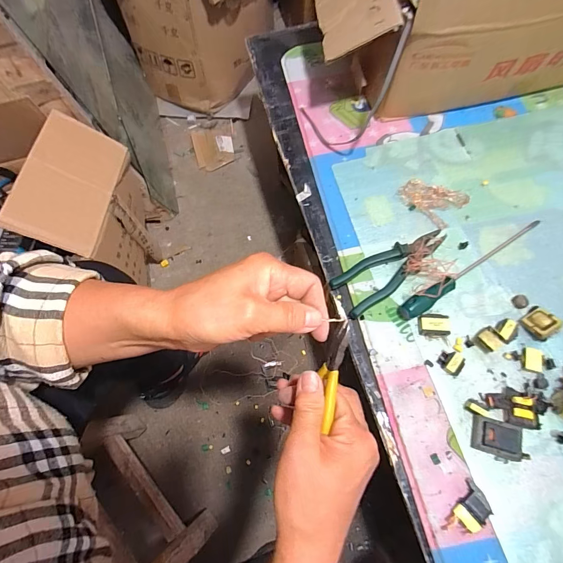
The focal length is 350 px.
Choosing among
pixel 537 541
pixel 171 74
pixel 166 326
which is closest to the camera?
pixel 166 326

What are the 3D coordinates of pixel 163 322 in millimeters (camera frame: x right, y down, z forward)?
(-82, 28, 242)

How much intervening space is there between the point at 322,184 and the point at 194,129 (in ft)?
2.163

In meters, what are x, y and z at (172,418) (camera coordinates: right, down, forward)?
(-0.236, 0.295, 0.750)

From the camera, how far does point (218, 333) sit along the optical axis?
0.765 feet

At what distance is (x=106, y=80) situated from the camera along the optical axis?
80.1cm

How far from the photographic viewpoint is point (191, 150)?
3.485ft

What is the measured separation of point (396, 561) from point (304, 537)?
532 millimetres

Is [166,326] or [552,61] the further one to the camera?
[552,61]

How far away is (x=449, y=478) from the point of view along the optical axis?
0.433 m

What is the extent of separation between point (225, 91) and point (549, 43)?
81.1 cm

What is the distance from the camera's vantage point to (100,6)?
923mm

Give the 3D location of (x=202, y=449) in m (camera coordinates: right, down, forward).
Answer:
(-0.164, 0.351, 0.724)

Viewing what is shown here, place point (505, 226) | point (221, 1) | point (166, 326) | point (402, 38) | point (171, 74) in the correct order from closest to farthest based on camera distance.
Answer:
point (166, 326)
point (402, 38)
point (505, 226)
point (221, 1)
point (171, 74)

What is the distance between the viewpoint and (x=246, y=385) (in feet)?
2.510

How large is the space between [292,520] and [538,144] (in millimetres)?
746

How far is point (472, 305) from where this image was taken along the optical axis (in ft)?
1.714

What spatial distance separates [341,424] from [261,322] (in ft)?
0.310

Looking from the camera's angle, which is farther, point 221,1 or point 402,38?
point 221,1

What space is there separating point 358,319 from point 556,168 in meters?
0.459

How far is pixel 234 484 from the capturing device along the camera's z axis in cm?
69.7

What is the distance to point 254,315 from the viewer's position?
231mm

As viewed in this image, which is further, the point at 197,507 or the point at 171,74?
the point at 171,74
